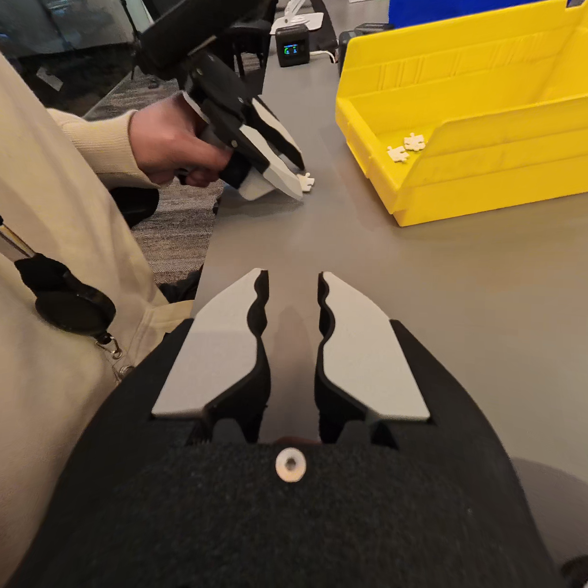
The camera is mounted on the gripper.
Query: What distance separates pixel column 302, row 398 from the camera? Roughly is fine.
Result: 0.17 m
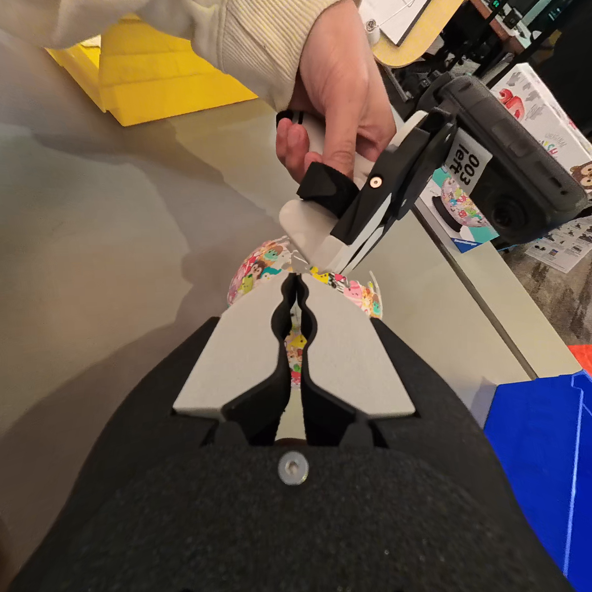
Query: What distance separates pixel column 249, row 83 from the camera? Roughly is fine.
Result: 0.19 m
